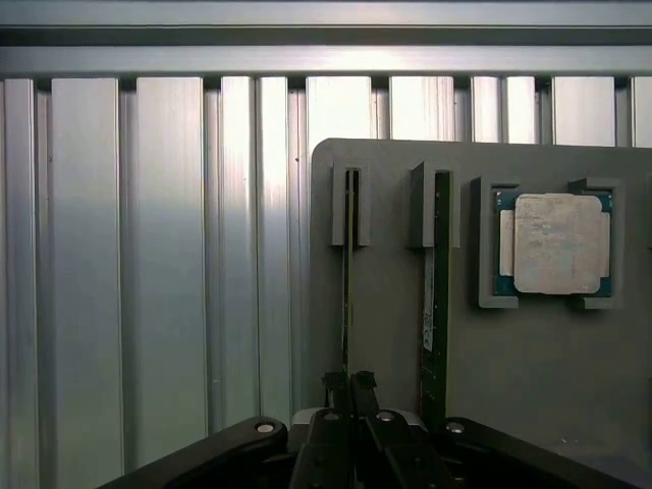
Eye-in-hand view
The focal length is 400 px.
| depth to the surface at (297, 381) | 18.8 cm |
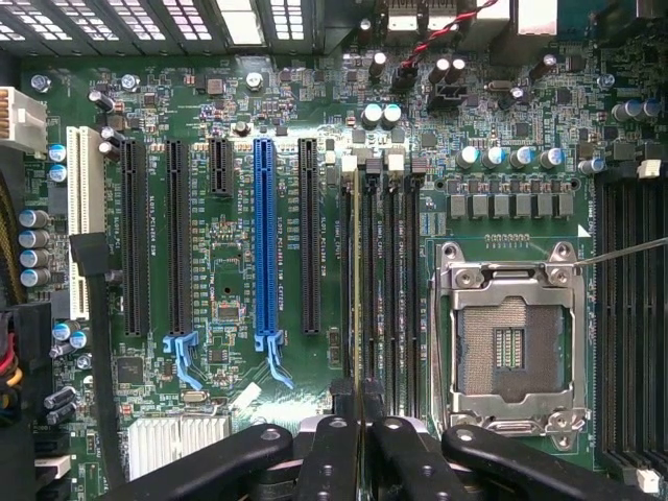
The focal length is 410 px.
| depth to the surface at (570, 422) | 19.5 cm |
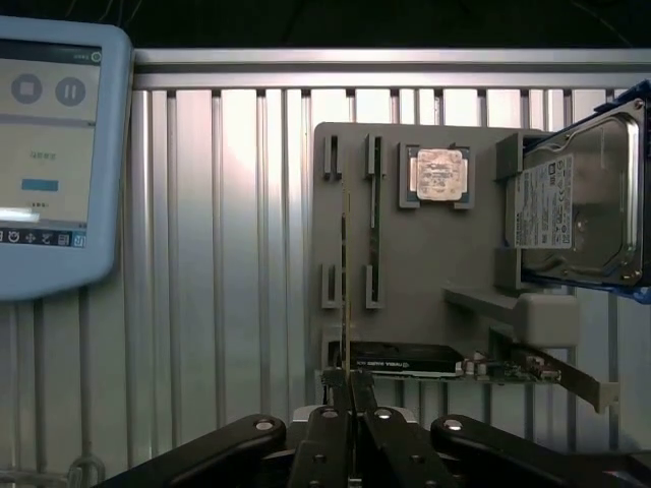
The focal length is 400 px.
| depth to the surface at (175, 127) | 35.4 cm |
